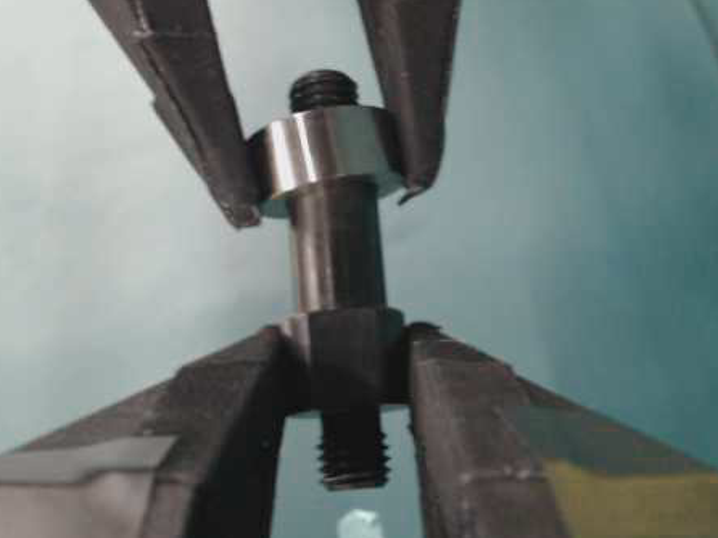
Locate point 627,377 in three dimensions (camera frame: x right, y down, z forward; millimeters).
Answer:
(80, 32, 309)

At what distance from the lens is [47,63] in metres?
0.429

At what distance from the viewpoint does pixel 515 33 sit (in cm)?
40.4

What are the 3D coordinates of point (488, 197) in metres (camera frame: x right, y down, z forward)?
(0.044, -0.024, 0.358)

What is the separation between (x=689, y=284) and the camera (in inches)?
12.83

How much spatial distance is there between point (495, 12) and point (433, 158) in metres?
0.273

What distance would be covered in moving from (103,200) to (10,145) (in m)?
0.052

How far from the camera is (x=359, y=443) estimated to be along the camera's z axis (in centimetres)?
15.4

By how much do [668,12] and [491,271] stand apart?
0.137 metres

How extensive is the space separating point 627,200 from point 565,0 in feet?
0.339

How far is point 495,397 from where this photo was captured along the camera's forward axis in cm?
10.8

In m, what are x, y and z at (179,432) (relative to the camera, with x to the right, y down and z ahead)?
(-0.016, 0.015, 0.095)

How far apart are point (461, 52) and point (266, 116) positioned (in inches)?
3.07

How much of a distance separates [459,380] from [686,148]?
10.54 inches

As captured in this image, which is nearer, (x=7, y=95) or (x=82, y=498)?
(x=82, y=498)

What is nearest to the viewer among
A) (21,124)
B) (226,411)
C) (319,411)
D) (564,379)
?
(226,411)

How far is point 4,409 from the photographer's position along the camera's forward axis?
1.091 ft

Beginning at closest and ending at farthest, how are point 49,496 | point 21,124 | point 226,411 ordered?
point 49,496
point 226,411
point 21,124

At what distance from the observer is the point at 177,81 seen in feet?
0.469

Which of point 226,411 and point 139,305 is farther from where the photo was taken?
point 139,305

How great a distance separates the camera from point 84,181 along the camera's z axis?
0.387 m

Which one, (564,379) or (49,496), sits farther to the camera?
(564,379)

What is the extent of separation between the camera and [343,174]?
161 mm
